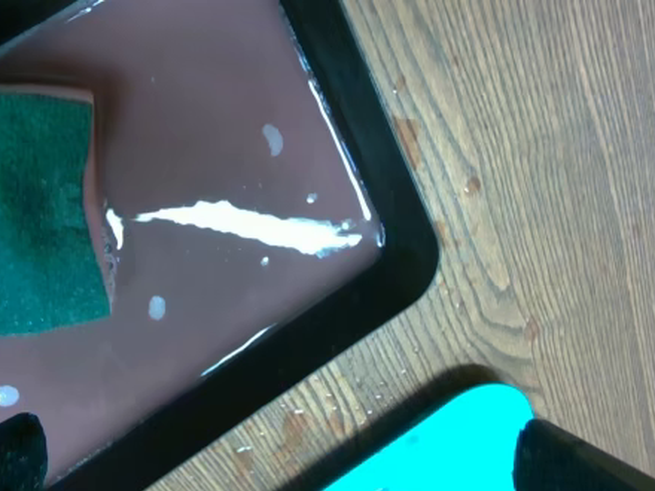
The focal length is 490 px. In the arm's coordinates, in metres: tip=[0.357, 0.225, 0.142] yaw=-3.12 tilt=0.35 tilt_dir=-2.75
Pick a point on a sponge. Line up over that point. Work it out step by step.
Sponge: at (15, 134)
Spot straight below the gripper: (177, 245)
Offset right in the picture ≈ -0.056 m
Offset up in the picture ≈ 0.052 m
Picture right, in the arm's axes = (cos(yaw), sin(yaw)) = (cos(-3.12), sin(-3.12)) = (-1.000, -0.022)
Picture up, in the arm's axes = (-sin(yaw), cos(yaw)) = (0.022, -1.000)
Move = offset right · picture right + offset up · picture up = -0.056 · (-1.000, -0.022) + 0.052 · (0.022, -1.000) = (0.057, -0.051) m
New position = tip + move = (0.357, 0.225) + (0.057, -0.051) = (0.414, 0.174) m
Length of the move = √(0.057² + (-0.051)²) = 0.076 m
Lined up before moving (within 0.02 m)? 0.076 ≥ 0.02, so no
